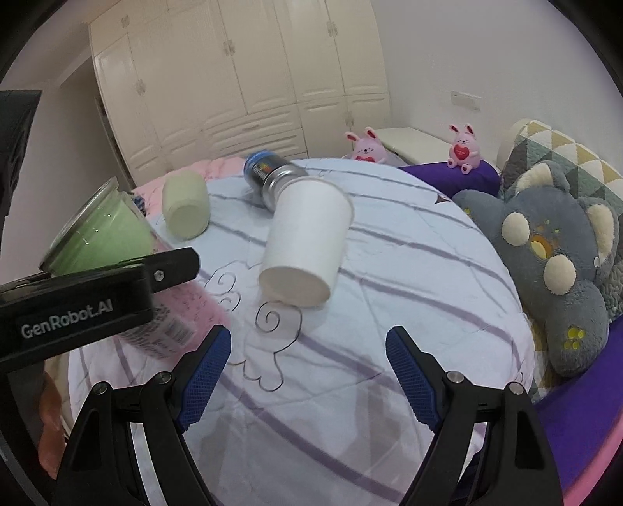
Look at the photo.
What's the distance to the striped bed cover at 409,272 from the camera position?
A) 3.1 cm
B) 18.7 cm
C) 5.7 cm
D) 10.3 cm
B) 18.7 cm

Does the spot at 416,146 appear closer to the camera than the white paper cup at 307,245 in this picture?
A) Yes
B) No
B) No

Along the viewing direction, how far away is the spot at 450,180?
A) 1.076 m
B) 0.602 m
B) 0.602 m

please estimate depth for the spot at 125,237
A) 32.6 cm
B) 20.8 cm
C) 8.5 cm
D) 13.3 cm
C) 8.5 cm

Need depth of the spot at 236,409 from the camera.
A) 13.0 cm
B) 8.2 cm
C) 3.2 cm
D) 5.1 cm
A) 13.0 cm

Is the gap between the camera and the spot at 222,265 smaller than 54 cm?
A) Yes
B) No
A) Yes

